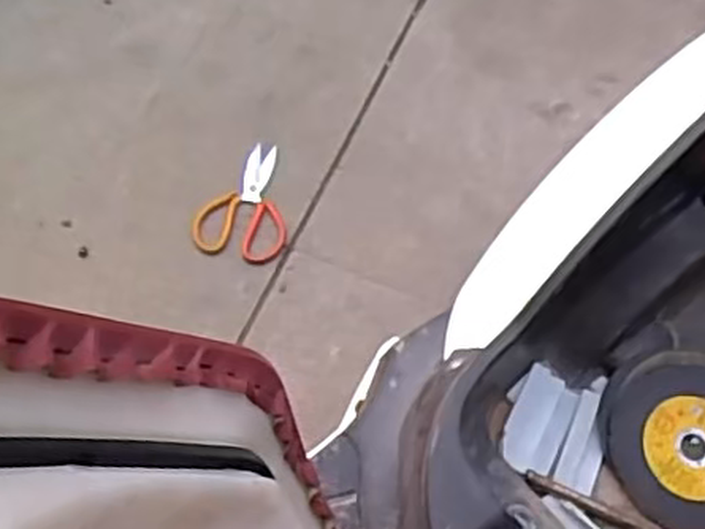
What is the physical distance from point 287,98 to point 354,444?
757 millimetres

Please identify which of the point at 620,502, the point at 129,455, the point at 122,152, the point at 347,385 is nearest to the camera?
the point at 129,455

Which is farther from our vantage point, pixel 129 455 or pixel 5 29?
pixel 5 29

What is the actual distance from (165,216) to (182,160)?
3.60 inches

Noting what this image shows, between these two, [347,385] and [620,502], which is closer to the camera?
[620,502]

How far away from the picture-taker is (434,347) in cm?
70.0

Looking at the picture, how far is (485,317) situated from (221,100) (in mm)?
819

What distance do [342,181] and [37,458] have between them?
1.02 m

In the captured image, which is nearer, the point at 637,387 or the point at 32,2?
the point at 637,387

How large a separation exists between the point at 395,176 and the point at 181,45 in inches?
16.44

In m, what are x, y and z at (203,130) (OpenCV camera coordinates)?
(-0.217, -0.195, 1.278)

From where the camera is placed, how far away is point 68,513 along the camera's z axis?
260 mm

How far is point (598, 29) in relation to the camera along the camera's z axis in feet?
4.67

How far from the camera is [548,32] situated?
1411 mm

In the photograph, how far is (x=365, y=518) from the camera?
65.1 centimetres

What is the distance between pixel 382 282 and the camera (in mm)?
1178

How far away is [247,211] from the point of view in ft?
4.01

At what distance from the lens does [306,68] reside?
136.6 cm

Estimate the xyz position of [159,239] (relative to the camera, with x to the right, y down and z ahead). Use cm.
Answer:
(-26.4, -3.4, 119.8)

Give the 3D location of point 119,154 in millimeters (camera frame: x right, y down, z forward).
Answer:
(-335, -158, 1257)

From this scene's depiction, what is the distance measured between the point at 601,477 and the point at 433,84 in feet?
2.95

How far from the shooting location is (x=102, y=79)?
1.34 meters

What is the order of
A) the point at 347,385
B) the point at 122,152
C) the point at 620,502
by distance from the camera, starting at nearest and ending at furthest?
the point at 620,502, the point at 347,385, the point at 122,152
